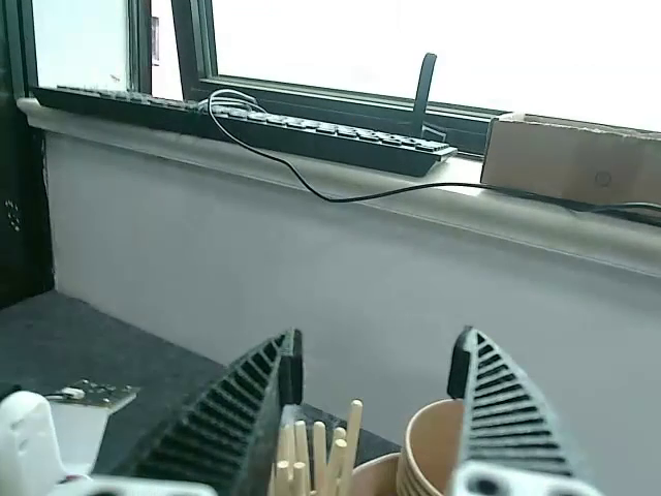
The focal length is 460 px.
[INFO] front-most of the spot at (264,379), the spot at (41,80): spot at (264,379)
[INFO] the spot at (503,233) depth value (centimetres): 37.5
[INFO] the spot at (208,344) distance from the spot at (41,80) (centimetres): 45.3
[INFO] the spot at (208,344) depth (from camera) (centimetres): 60.3
[INFO] the spot at (16,275) z distance from camera (centimetres): 70.2
[INFO] the spot at (503,233)–the spot at (397,217) distance (centimetres): 9.9
